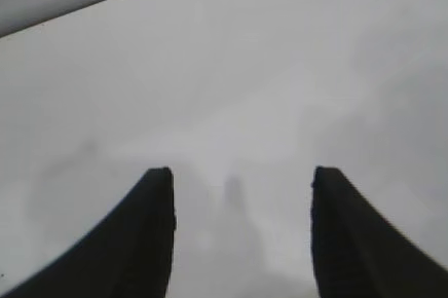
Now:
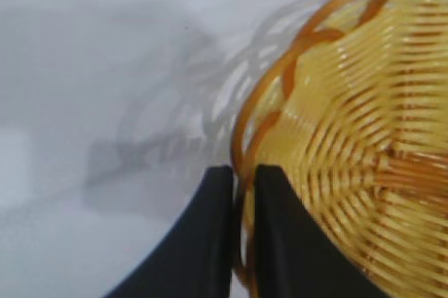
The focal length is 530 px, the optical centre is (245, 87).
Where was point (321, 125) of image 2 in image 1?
out of view
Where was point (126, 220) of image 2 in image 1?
out of view
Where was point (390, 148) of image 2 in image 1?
out of view
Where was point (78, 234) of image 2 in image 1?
out of view
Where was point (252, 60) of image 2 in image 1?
out of view
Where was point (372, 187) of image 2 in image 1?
out of view
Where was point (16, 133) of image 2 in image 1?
out of view
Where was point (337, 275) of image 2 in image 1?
on the gripper
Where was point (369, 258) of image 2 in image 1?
out of view
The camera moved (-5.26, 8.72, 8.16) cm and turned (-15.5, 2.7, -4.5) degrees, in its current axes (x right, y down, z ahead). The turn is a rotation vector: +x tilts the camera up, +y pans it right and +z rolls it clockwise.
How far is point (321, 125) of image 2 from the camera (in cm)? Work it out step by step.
Match in image 1: out of view, so can't triangulate
Depth by eye ≈ 16.0 cm
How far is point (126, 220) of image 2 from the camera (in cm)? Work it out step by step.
Match in image 1: out of view, so can't triangulate
Depth by eye ≈ 16.5 cm
